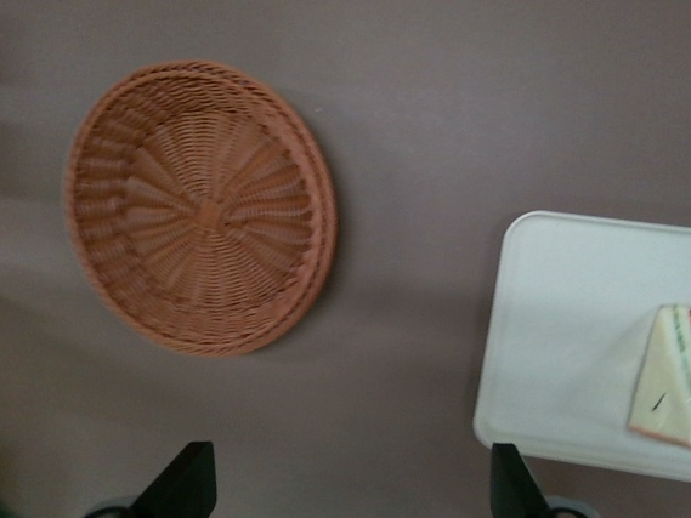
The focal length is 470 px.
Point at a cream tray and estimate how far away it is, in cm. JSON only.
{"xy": [559, 316], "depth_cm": 49.4}
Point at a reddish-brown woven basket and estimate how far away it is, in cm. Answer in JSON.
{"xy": [200, 205], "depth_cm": 51.0}
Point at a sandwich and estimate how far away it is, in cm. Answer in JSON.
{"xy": [686, 379], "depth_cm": 43.3}
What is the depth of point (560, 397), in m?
0.512
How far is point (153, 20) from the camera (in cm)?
48.9
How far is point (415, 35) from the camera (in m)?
0.459
